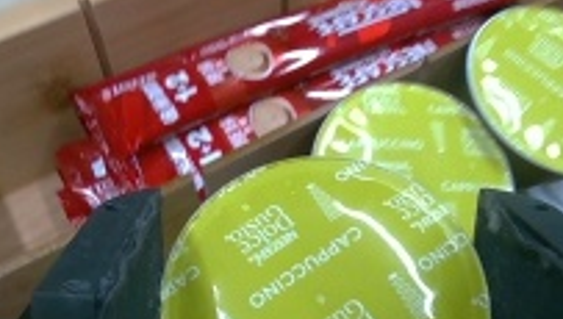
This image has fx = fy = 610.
**Question:** Find the depth of the green-lidded capsule at pixel column 331, row 312.
(A) 12.3 cm
(B) 8.2 cm
**Answer:** B

**Question:** Which one is less deep in the scene, the point at column 467, row 115 or the point at column 145, row 1?
(A) the point at column 467, row 115
(B) the point at column 145, row 1
**Answer:** A

**Question:** Using depth, how far is the green-lidded capsule at pixel column 331, row 312 from the point at column 145, row 1?
(A) 7.7 cm
(B) 23.5 cm
(C) 13.5 cm
**Answer:** C

**Question:** What is the distance between the camera and the point at column 323, row 45?
(A) 41.7 cm
(B) 19.2 cm
**Answer:** B

